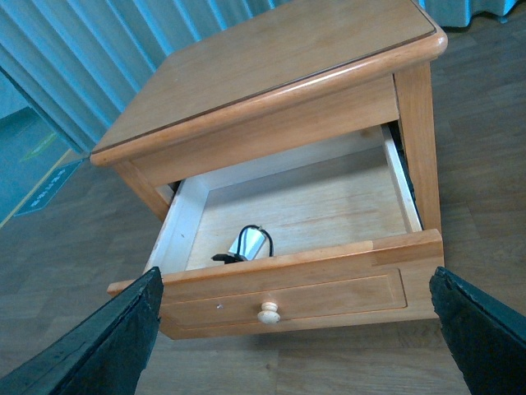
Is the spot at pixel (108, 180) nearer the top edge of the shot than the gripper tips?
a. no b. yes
b.
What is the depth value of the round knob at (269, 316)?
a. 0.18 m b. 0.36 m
b.
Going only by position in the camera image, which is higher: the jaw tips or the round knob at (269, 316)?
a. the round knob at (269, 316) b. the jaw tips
b.
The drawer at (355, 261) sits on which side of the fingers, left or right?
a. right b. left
a.
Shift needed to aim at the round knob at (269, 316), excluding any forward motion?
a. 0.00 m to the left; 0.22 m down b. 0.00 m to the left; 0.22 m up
a.
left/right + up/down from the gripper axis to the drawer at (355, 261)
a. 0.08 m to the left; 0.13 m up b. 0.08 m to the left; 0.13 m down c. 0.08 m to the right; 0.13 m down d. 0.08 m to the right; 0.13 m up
c.
